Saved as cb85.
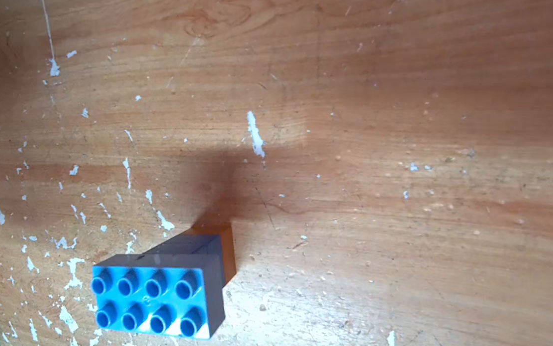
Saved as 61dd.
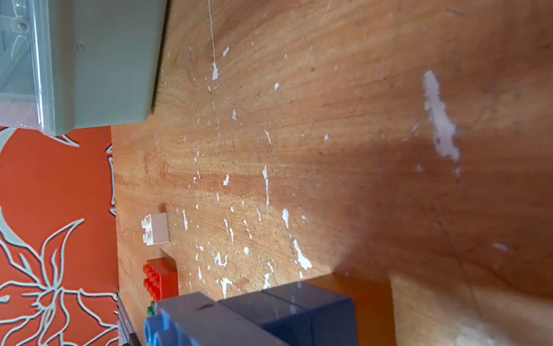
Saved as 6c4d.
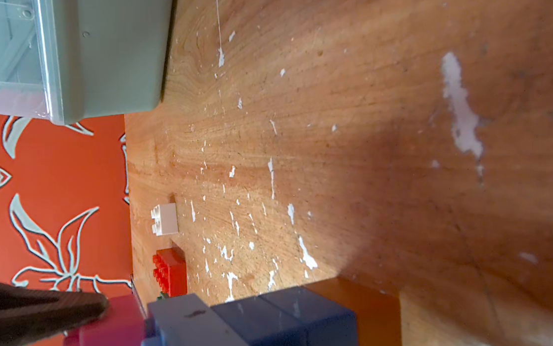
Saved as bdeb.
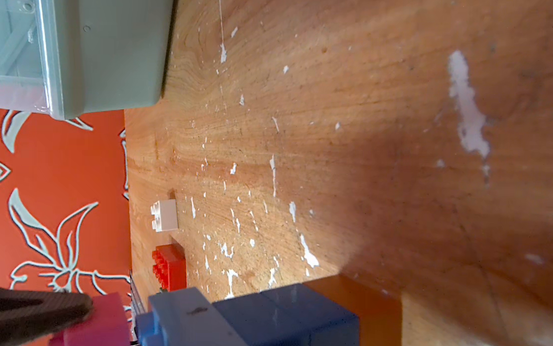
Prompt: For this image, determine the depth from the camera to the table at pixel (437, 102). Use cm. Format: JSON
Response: {"result_cm": 10.7}

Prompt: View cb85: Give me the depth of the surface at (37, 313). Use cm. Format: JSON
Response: {"result_cm": 27.6}

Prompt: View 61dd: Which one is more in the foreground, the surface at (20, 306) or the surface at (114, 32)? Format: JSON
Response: {"result": "surface at (114, 32)"}

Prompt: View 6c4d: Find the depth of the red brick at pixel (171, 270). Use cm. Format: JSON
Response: {"result_cm": 34.0}

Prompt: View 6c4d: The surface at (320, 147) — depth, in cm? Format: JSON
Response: {"result_cm": 15.1}

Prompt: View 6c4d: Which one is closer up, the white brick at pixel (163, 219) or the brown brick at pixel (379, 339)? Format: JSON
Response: {"result": "brown brick"}

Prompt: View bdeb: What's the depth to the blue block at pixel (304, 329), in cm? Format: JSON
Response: {"result_cm": 10.1}

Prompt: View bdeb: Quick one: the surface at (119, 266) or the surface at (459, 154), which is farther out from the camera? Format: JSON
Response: {"result": "surface at (119, 266)"}

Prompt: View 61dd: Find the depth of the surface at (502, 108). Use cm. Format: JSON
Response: {"result_cm": 10.0}

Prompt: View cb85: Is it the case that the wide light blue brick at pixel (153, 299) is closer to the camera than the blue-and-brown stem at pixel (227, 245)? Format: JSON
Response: {"result": true}

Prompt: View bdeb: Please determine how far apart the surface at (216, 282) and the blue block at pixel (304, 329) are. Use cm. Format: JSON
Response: {"result_cm": 18.3}

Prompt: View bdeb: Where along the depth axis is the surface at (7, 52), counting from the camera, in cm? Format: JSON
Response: {"result_cm": 28.1}

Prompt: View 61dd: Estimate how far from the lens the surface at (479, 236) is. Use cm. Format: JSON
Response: {"result_cm": 10.5}

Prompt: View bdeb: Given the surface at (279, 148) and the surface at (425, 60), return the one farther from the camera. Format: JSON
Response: {"result": "surface at (279, 148)"}

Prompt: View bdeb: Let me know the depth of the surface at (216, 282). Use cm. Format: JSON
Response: {"result_cm": 26.9}

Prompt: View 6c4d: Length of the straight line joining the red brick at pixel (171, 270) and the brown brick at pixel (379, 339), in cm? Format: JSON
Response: {"result_cm": 27.2}

